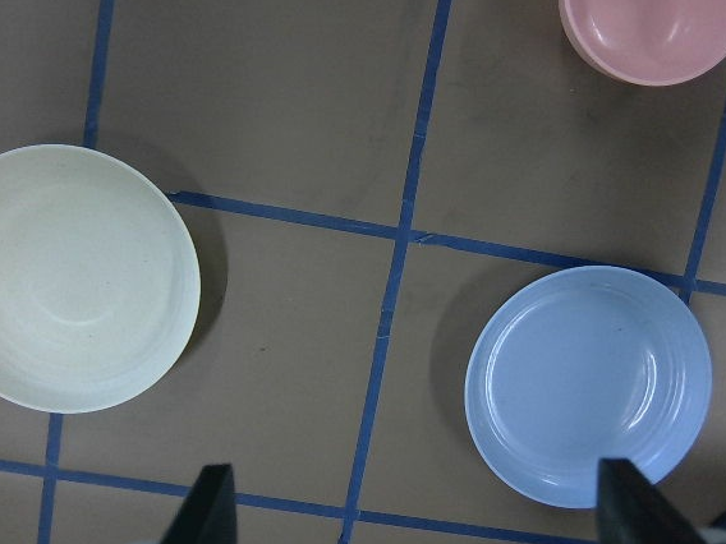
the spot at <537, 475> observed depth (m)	0.49
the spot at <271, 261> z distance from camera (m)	0.47
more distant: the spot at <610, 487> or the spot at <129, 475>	spot at <129, 475>
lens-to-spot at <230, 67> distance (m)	0.44
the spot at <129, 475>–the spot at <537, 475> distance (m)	0.34
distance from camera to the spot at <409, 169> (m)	0.46
